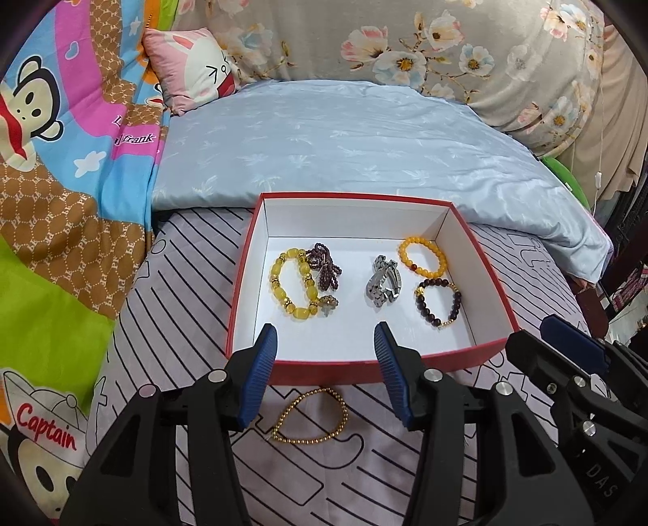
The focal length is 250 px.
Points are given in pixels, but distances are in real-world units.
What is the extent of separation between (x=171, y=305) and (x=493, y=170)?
0.646 metres

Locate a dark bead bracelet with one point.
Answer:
(423, 305)

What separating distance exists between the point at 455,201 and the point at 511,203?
165mm

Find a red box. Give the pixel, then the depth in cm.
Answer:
[364, 366], 14.6 cm

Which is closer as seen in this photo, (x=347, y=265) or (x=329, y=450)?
(x=329, y=450)

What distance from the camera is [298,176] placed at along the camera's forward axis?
1.095 feet

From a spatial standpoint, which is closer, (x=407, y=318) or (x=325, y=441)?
(x=325, y=441)

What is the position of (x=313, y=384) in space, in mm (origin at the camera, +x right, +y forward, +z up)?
(-9, 186, -99)

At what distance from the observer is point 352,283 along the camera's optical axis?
0.263 m

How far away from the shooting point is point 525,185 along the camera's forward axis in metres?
0.440

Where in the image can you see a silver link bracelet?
(382, 283)

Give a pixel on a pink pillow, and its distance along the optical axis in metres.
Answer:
(190,68), 0.505 metres

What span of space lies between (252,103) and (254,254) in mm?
616

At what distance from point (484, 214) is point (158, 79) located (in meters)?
0.919

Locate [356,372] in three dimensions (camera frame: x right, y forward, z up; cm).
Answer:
(2.2, 15.9, -7.5)

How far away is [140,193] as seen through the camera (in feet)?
0.941

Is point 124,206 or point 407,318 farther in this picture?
point 124,206

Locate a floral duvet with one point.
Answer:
(405, 44)

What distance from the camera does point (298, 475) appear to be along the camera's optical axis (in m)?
0.138

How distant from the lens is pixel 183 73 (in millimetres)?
496

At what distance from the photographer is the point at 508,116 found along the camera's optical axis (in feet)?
2.469

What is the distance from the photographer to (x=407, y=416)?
0.063 meters

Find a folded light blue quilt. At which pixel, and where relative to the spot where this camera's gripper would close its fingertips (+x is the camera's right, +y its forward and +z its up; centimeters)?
(344,133), offset (4.3, 33.5, 30.3)
